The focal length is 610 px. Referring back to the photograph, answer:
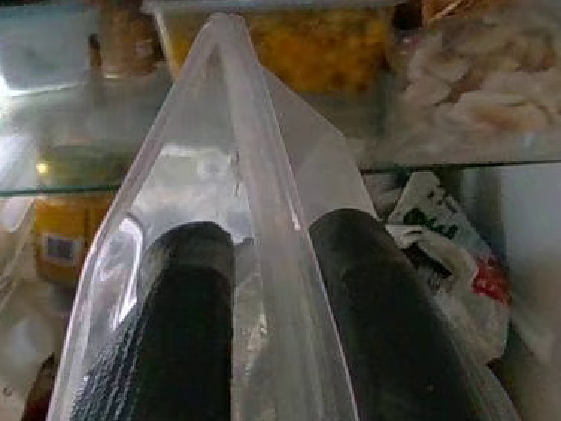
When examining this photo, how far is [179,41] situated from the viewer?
38.7 centimetres

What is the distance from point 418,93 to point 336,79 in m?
0.100

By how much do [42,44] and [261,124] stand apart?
336mm

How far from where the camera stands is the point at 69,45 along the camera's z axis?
1.328 ft

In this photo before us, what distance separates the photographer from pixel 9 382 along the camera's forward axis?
0.344m

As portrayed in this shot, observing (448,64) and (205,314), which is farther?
(448,64)

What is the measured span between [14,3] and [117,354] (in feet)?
1.273

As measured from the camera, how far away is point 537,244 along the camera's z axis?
0.384m

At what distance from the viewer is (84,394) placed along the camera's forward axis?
6.5cm

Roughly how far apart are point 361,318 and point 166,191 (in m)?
0.111

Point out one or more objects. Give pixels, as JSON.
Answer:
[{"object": "glass shelf", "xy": [525, 144]}]

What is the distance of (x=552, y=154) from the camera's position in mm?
283

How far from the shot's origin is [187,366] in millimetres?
63

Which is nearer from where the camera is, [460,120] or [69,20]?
[460,120]

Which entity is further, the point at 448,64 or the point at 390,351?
the point at 448,64

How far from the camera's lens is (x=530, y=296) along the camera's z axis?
1.288 feet

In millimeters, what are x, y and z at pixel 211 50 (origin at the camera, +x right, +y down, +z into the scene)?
(-19, -43, 158)

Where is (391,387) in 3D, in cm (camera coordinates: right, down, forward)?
(1.1, 1.8, 6.3)
